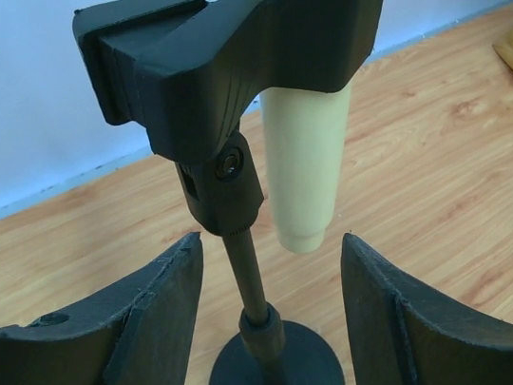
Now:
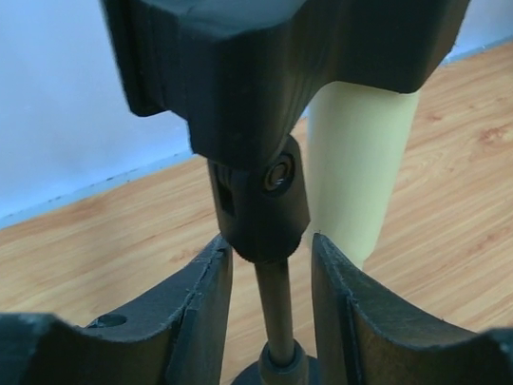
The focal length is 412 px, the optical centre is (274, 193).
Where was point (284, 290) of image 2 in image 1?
[250, 259]
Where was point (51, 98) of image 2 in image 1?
[37, 92]
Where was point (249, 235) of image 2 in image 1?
[211, 213]
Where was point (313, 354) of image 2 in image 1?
[297, 320]
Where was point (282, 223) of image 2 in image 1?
[238, 202]
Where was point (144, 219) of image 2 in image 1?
[134, 204]
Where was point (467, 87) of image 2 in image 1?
[440, 63]
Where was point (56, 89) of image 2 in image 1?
[41, 84]
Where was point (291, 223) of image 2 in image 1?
[247, 202]
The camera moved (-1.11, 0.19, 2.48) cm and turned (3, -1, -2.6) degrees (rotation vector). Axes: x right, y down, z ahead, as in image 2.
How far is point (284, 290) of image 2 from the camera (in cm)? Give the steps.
Match in image 1: (250, 259)
Lens distortion: small
Without the rotation = (250, 259) rotated by (-3, 1, 2.6) degrees = (254, 280)
Shift in x = 254 - 284 = -30 px
Pixels from centre = 254 - 274 = -20 px
Depth = (focal length * move right - pixels from centre * move ahead) / shift = (412 * (-1.11) - (-20) * 2.48) / (-30) = (-457.32 - (-49.6)) / (-30) = -407.72 / (-30) = 13.6 cm
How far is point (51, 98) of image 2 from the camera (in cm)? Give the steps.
Match in image 1: (37, 92)
Lens distortion: small
Without the rotation = (37, 92) rotated by (-3, 1, 2.6) degrees = (53, 105)
Shift in y = 105 - 98 = 7 px, too small to triangulate
Depth: about 41.2 cm
